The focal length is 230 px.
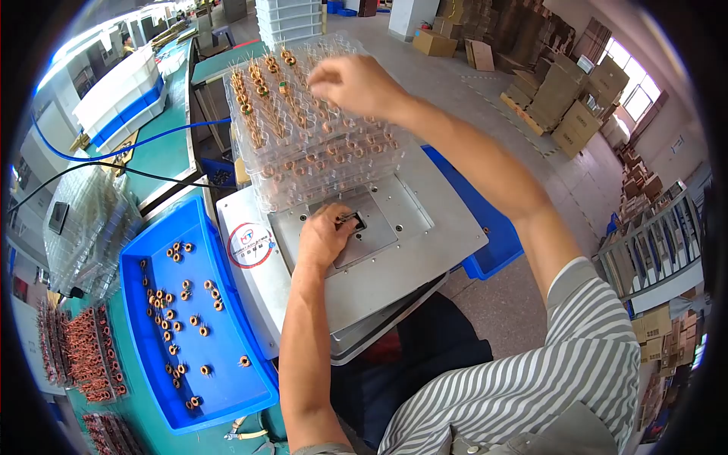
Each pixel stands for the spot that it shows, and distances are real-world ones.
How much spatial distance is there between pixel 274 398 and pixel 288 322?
0.128 metres

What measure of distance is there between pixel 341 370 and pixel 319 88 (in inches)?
24.00

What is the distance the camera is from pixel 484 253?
61.9cm

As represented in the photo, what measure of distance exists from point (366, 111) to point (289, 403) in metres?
0.393

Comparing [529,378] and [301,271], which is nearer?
[529,378]

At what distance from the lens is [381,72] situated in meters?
0.217

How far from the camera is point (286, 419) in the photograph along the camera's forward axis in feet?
0.799

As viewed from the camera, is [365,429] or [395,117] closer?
[395,117]

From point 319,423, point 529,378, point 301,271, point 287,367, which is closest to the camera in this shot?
point 529,378

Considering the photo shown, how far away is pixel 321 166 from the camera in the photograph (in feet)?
1.240

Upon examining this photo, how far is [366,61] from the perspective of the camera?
0.206 m

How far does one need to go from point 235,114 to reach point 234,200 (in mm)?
192

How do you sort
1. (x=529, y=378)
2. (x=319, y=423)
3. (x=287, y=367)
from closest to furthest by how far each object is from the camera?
(x=529, y=378) < (x=319, y=423) < (x=287, y=367)

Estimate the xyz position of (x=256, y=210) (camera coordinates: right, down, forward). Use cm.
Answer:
(-21.8, -5.8, 44.2)

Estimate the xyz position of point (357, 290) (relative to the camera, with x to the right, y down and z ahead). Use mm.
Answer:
(-9, 90, 401)

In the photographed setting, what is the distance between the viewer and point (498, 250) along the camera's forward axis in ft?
1.993

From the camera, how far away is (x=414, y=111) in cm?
22.5

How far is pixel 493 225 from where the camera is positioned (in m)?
0.627

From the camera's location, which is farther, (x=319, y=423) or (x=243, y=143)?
(x=243, y=143)

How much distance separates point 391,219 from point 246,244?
0.293 metres

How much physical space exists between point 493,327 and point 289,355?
3.882ft

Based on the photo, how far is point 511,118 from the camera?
1774mm

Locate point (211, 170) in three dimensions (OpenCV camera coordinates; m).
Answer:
(-1.049, -0.474, 1.309)
